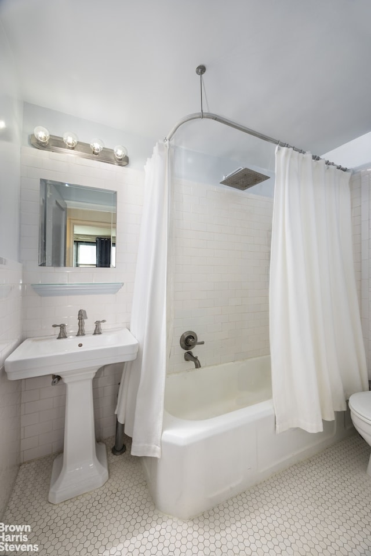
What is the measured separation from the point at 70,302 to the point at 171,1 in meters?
1.78

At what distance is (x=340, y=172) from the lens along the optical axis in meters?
1.76

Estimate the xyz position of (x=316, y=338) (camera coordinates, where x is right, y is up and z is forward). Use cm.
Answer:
(90, -42, 146)

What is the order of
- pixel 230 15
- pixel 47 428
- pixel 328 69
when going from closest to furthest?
pixel 230 15 → pixel 328 69 → pixel 47 428

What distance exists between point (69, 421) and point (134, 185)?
176 cm

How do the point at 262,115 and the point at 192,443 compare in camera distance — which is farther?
the point at 262,115

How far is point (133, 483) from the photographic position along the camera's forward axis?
1.35 metres

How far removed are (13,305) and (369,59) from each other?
2.54m

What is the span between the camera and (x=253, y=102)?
61.3 inches

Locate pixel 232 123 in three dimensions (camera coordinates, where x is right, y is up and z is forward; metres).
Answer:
(0.29, 0.96, 1.32)

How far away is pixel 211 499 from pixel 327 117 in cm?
275

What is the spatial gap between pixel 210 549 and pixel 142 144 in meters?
2.68

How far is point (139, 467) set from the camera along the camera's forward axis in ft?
4.85

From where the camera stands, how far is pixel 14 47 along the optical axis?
1.20 meters

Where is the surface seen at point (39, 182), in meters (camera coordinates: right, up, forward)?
(-1.04, 0.68, 1.52)

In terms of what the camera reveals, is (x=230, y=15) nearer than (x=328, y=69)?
Yes

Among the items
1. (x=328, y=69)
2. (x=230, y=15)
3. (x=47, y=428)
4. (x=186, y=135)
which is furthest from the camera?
(x=186, y=135)

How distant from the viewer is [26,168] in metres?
1.49

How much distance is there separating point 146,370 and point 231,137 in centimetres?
204

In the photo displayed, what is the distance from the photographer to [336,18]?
1.05 m

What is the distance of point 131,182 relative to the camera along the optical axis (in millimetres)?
1794

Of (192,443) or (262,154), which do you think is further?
(262,154)

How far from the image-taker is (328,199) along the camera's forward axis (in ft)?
5.48
